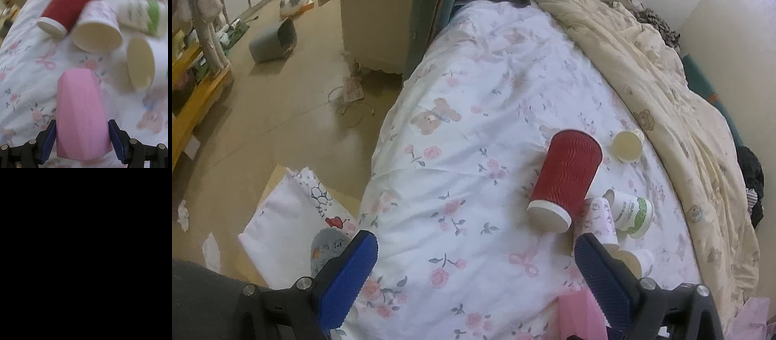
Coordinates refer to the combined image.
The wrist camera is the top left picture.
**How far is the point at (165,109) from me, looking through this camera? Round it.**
11 cm

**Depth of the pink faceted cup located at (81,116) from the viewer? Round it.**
9 cm

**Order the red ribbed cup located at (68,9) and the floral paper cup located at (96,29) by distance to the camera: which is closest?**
The floral paper cup

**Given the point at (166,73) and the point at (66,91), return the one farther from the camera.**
The point at (66,91)

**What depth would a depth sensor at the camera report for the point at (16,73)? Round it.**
17 cm

